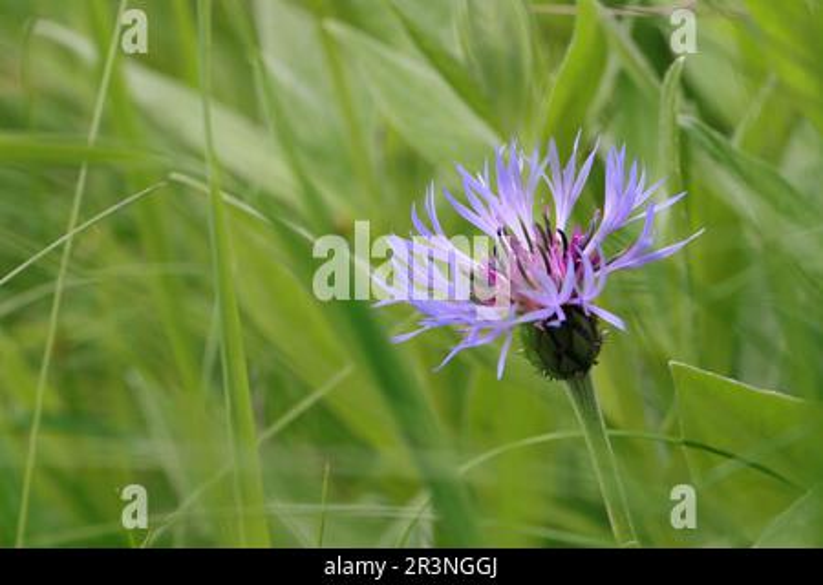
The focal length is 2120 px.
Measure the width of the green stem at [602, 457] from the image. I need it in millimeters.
About 4 millimeters, judging by the image.
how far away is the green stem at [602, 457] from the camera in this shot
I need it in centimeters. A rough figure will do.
Approximately 37 centimeters.
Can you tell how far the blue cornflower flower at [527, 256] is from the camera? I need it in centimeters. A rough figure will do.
37 centimeters from the camera.
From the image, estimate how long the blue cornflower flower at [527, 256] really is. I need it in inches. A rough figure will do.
I'd put the blue cornflower flower at [527, 256] at 2 inches.
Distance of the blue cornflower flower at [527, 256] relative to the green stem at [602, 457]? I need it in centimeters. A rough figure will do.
Just about 4 centimeters.
